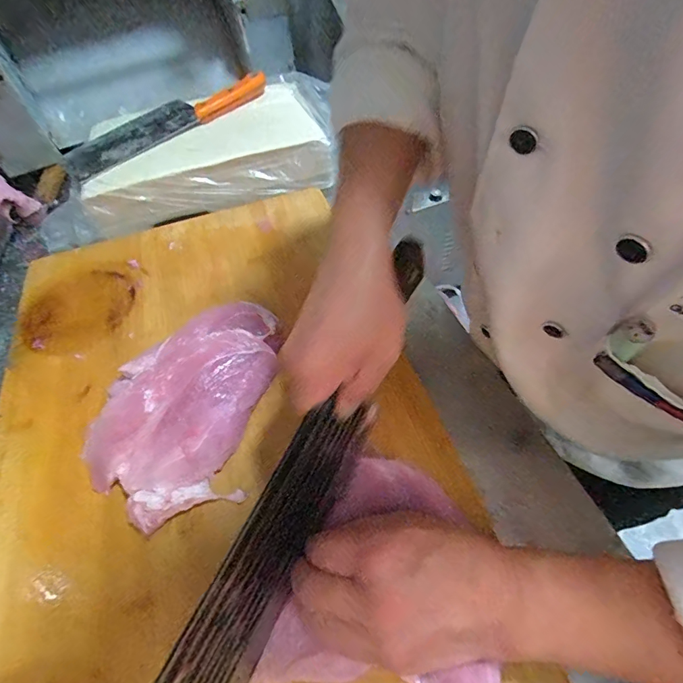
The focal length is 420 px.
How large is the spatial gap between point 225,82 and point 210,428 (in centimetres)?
60.7

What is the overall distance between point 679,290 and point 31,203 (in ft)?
2.352

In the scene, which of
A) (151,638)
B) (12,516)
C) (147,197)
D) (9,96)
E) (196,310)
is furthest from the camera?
(9,96)

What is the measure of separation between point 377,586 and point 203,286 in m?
0.349

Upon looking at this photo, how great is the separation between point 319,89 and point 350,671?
0.644 metres

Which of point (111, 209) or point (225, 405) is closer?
point (225, 405)

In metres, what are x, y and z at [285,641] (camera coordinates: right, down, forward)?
(-0.034, 0.181, 0.254)

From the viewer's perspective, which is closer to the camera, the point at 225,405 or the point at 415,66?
the point at 415,66

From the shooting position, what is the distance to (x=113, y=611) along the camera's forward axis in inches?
11.03

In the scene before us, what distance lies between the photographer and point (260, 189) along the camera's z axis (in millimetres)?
540

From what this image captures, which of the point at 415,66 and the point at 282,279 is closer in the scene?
the point at 415,66

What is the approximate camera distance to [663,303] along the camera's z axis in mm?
186

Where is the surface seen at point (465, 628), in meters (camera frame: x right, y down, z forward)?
(0.064, 0.149, 0.219)

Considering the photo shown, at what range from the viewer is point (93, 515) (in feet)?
1.055

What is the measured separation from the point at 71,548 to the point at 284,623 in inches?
6.68

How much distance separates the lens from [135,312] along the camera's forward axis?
444 millimetres

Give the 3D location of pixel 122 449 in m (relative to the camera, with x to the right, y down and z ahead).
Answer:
(-0.166, 0.082, 0.321)

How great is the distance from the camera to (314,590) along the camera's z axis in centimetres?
23.1

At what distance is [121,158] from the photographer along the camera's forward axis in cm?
53.0

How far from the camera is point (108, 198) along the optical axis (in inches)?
19.79

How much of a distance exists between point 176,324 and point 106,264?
5.26 inches

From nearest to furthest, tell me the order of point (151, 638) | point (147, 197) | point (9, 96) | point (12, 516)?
1. point (151, 638)
2. point (12, 516)
3. point (147, 197)
4. point (9, 96)

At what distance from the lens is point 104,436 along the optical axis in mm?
325
